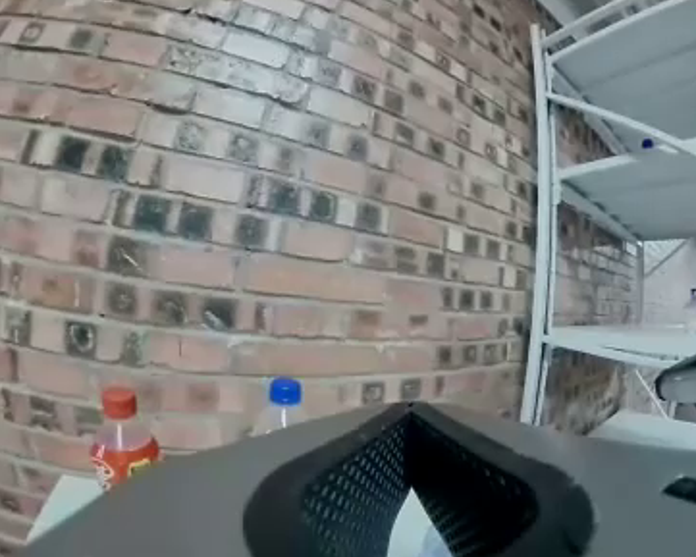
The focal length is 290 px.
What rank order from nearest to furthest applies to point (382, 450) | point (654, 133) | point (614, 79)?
point (382, 450) → point (654, 133) → point (614, 79)

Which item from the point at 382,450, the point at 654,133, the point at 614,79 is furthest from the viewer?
the point at 614,79

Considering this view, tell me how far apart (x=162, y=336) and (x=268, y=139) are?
0.333 metres

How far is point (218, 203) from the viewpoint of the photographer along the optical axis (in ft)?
1.399

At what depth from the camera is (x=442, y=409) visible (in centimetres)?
10.4

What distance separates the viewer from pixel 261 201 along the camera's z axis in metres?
0.448

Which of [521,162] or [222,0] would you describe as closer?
[222,0]

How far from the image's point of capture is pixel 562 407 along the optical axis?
0.775 m

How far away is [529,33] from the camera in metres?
0.705

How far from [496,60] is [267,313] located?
2.890 feet

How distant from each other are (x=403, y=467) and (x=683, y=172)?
0.885 metres

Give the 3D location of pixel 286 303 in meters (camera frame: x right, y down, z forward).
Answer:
(-0.096, 0.039, 0.467)

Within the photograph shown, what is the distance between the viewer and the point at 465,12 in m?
0.591

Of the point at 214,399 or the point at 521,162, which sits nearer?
the point at 214,399

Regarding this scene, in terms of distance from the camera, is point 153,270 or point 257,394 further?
point 257,394

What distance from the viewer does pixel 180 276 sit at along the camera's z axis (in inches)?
16.24

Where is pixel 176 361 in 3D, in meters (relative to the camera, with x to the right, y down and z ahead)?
(-0.250, 0.121, 0.412)

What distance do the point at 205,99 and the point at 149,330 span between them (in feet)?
1.151

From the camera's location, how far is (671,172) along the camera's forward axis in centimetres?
41.3

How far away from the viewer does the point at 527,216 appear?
0.676 m

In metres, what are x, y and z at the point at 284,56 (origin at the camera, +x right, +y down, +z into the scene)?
(-0.130, -0.383, 0.443)

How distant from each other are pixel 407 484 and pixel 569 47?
1119 mm

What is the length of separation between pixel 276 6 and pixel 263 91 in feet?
0.645
